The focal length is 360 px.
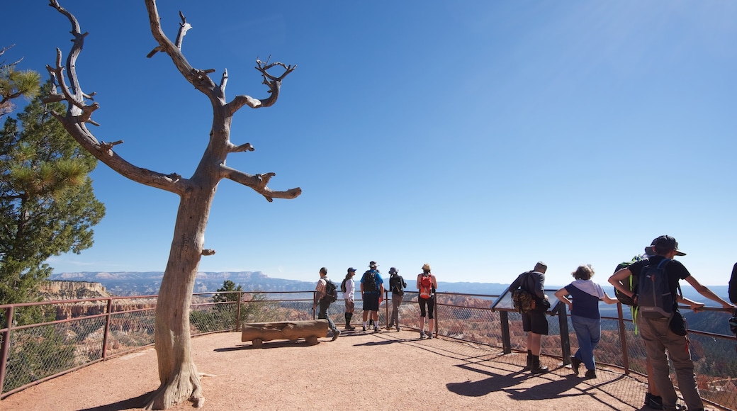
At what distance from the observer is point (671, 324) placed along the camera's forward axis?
12.9ft

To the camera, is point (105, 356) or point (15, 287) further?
point (15, 287)

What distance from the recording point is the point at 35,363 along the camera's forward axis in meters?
7.68

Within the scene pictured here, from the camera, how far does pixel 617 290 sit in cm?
502

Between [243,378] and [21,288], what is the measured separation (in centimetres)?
837

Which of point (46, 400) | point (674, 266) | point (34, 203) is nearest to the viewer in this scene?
point (674, 266)

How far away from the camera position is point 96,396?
5004 millimetres

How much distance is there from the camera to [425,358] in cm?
705

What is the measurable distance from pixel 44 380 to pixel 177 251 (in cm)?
352

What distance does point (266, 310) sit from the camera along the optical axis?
1484 centimetres

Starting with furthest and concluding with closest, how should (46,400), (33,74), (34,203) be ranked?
(34,203) > (33,74) > (46,400)

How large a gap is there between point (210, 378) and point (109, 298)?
2667 mm

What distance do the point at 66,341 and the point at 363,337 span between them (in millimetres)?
8116

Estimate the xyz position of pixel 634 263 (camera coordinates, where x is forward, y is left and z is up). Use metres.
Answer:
(4.38, -3.25, -0.71)

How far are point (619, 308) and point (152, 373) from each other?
787cm

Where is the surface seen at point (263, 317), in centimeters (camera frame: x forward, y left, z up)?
(1479, 435, -461)

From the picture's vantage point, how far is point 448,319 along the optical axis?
1002 cm

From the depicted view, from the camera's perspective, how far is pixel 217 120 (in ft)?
17.8

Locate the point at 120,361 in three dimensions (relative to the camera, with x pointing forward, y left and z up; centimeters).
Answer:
(703, 488, -307)

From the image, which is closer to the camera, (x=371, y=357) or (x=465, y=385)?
(x=465, y=385)

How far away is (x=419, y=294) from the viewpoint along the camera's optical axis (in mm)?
9227

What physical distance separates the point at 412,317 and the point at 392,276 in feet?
9.58

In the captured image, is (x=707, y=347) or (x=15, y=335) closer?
(x=707, y=347)
